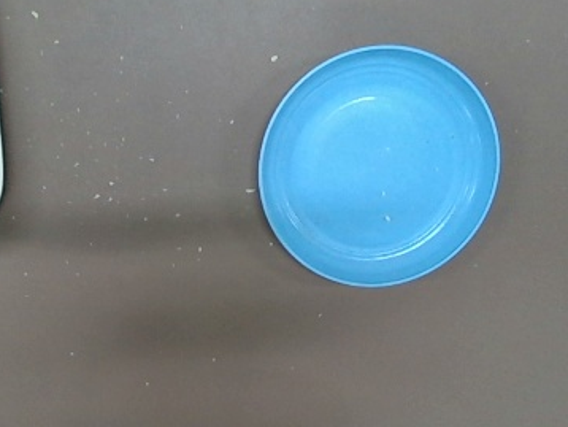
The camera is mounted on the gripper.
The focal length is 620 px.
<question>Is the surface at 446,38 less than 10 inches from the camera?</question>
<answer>Nope.</answer>
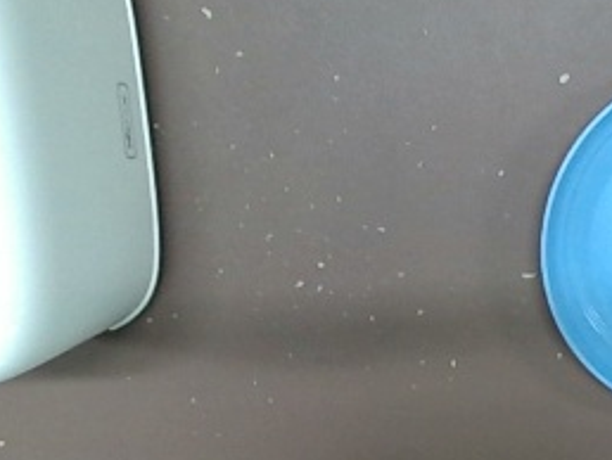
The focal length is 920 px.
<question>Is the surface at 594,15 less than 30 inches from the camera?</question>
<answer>Yep.</answer>
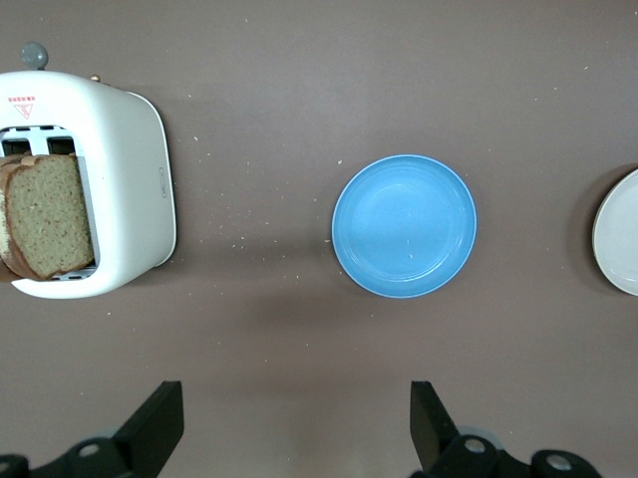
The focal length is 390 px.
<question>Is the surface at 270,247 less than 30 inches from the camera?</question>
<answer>Yep.</answer>
